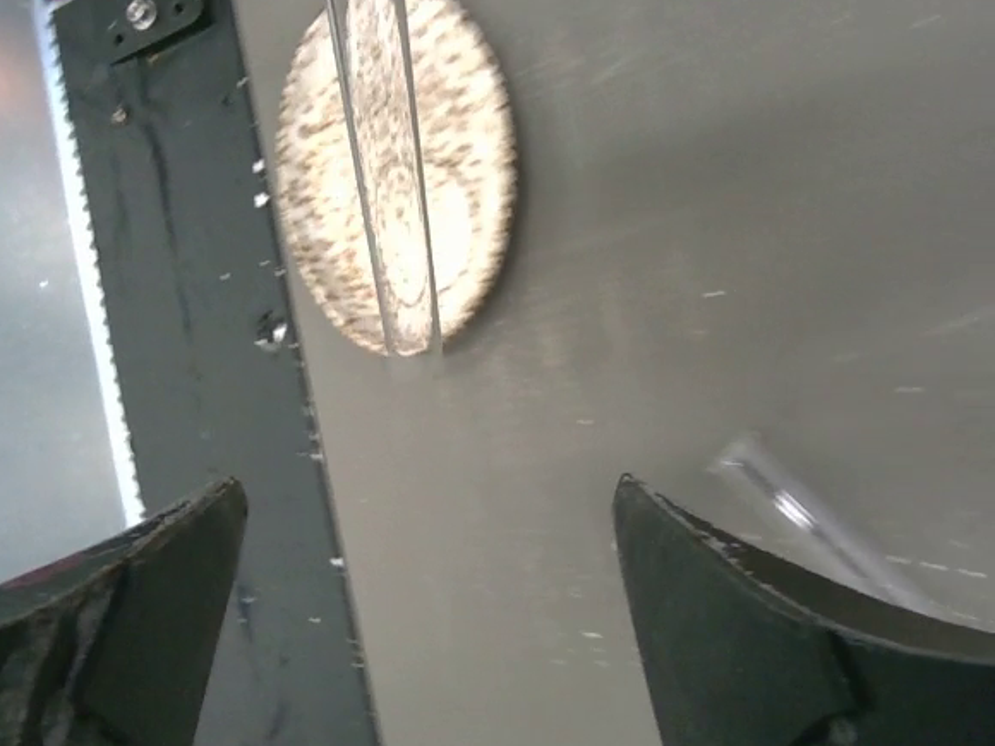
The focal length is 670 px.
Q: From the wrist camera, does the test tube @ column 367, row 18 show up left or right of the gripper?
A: Left
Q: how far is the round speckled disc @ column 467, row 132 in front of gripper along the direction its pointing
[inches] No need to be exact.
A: 8 inches
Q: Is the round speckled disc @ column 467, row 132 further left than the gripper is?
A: No
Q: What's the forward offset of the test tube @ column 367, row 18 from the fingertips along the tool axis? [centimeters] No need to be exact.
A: 25 centimeters
